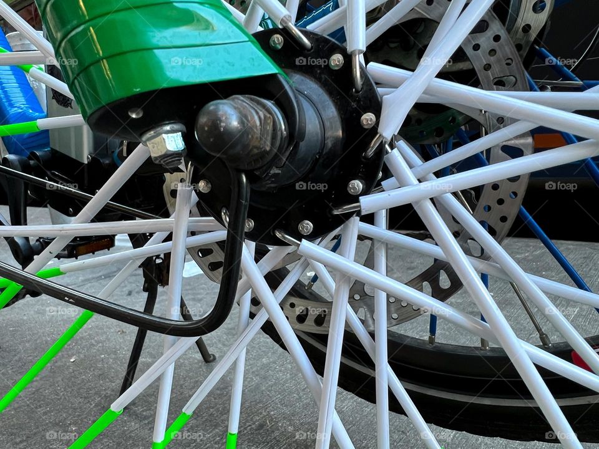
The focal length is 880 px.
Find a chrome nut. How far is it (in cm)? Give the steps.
Location: (166, 144)
Edge pixels: (161, 126), (171, 168)
Size in pixels = sqrt((171 - 161)^2 + (168 - 126)^2) = 43 px
Actual size ≈ 1.8 cm
Depth = focal length * actual size / size in pixels = 880 * 1.8 / 43 = 36.8 cm
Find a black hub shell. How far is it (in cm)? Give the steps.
Location: (315, 162)
Edge pixels: (264, 242), (345, 50)
Size in pixels = sqrt((345 - 264)^2 + (242 - 50)^2) = 208 px
Actual size ≈ 9.8 cm
Depth = focal length * actual size / size in pixels = 880 * 9.8 / 208 = 41.5 cm
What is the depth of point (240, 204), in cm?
37.9
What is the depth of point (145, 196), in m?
0.61
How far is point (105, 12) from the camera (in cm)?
36.0
